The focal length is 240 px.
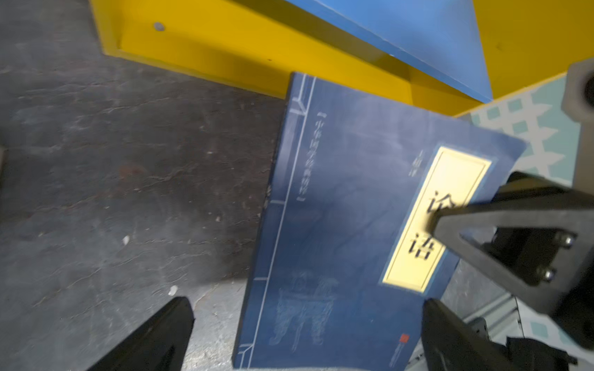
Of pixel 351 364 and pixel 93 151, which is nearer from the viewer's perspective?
pixel 351 364

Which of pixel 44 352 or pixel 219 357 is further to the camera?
pixel 219 357

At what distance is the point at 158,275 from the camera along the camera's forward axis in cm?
22.2

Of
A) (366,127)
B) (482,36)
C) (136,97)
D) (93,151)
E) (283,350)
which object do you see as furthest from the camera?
(482,36)

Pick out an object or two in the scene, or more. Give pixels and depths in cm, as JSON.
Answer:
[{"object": "navy book", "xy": [346, 230], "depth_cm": 14.3}]

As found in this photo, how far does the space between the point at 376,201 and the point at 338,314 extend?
79mm

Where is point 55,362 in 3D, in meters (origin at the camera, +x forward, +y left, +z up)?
(0.184, 0.177, -0.121)

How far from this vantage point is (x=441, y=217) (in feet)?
0.451

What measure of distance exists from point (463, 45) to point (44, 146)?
19.74 inches

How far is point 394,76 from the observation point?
1.492 ft

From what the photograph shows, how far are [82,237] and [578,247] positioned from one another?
1.101 feet

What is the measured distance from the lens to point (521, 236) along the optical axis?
0.489 feet

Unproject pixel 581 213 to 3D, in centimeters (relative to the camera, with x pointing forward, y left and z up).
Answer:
(11.6, -14.8, -1.4)

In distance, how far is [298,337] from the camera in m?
0.164

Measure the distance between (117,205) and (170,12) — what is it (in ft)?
0.643

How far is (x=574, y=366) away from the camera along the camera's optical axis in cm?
32.3

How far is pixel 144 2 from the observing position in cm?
24.0

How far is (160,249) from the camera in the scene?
8.91 inches
